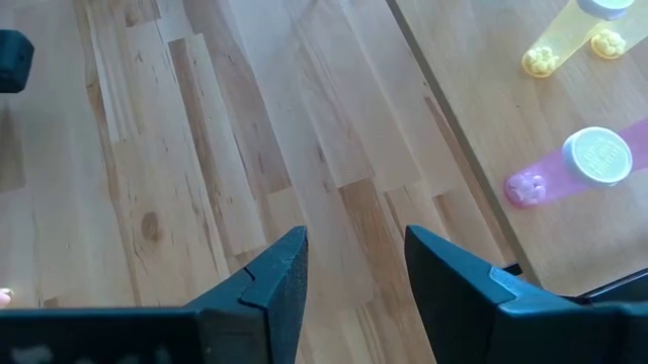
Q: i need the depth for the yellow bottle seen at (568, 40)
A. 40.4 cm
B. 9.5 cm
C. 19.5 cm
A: C.
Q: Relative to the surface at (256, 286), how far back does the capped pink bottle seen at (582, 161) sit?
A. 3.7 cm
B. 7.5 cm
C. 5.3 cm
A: B.
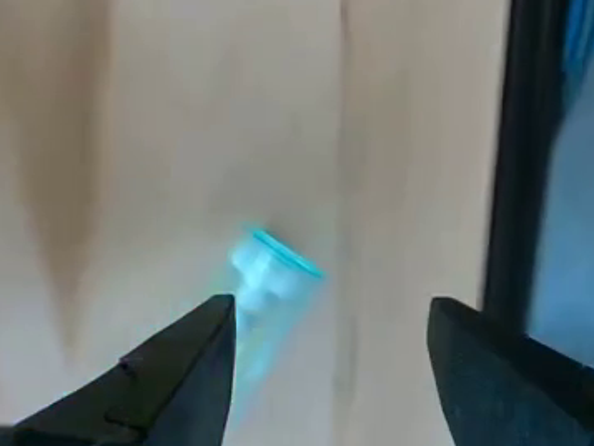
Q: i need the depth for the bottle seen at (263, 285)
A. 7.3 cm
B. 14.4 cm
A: B.
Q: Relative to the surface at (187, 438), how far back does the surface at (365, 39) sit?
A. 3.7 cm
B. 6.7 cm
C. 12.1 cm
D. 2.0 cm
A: B.
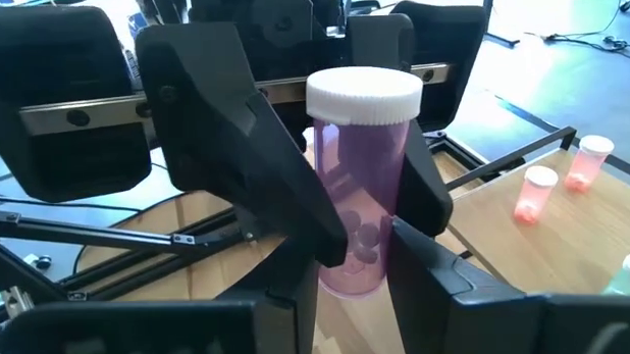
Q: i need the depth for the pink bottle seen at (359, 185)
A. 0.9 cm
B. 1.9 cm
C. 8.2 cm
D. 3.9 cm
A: C.
